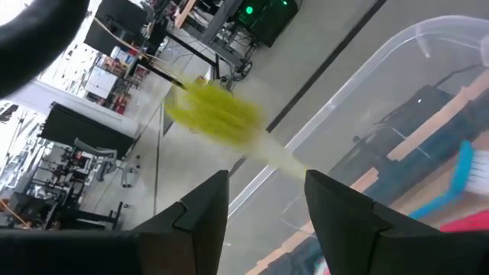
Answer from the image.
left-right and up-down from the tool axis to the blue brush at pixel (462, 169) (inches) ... 6.6 to the right, 1.4 down
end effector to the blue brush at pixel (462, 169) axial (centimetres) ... 8.4
